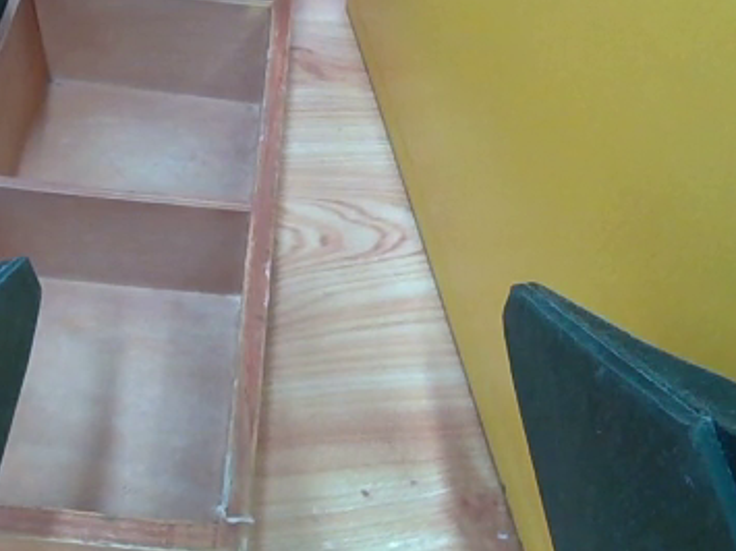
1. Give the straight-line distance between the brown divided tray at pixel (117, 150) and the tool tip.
Approx. 0.148 m
